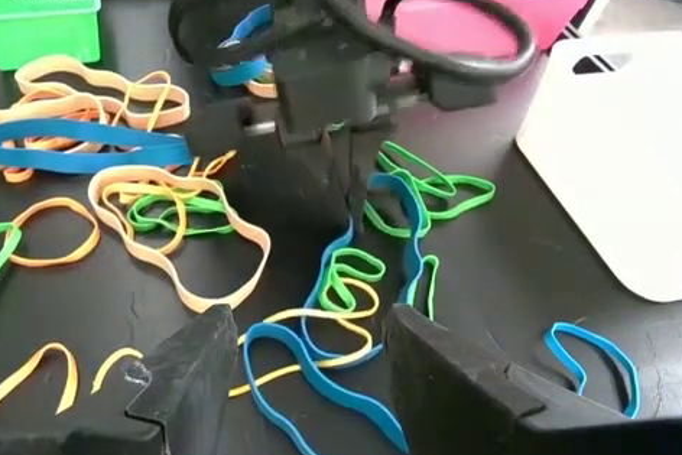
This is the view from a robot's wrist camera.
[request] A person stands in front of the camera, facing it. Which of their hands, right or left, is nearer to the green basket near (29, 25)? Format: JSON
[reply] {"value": "right"}
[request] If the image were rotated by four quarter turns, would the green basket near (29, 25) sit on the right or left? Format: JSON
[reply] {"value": "left"}
